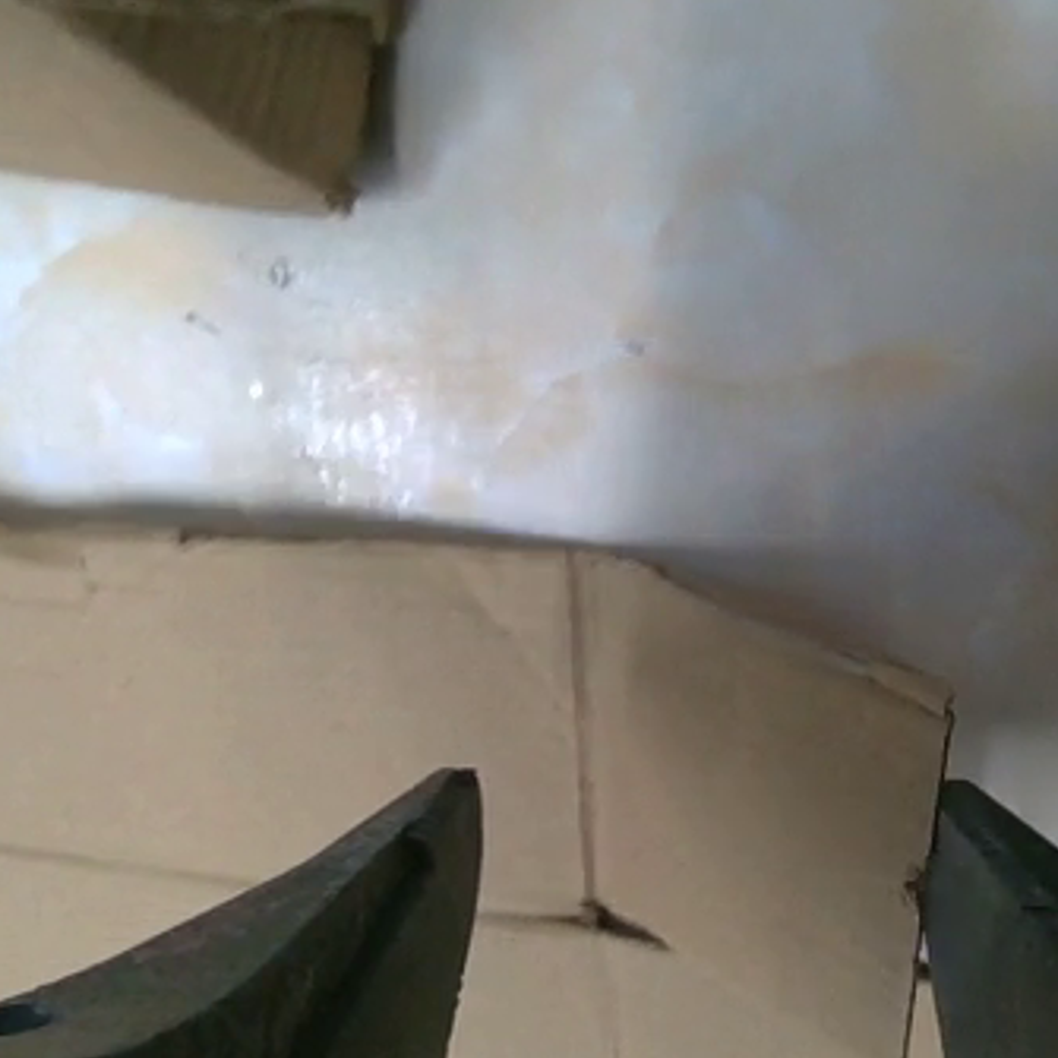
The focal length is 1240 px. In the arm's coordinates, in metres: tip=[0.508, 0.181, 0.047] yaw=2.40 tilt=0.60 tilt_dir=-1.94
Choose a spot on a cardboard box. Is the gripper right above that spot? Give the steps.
Cardboard box: pixel (131, 33)
Where the gripper would land: (722, 750)
Gap right in the image ≈ -0.042 m
Gap up in the image ≈ 0.083 m
Image right, in the arm's axes = (cos(yaw), sin(yaw)) = (cos(2.40), sin(2.40)) = (-0.737, 0.675)
Image up, in the arm's axes = (-sin(yaw), cos(yaw)) = (-0.675, -0.737)
Move = gap right × image right + gap up × image up = -0.042 × (-0.737, 0.675) + 0.083 × (-0.675, -0.737) = (-0.025, -0.090) m
Target = tip + move = (0.508, 0.181) + (-0.025, -0.090) = (0.483, 0.091) m
Distance to move = √((-0.025)² + (-0.090)²) = 0.093 m
Lined up (within 0.02 m)? 0.093 ≥ 0.02, so no
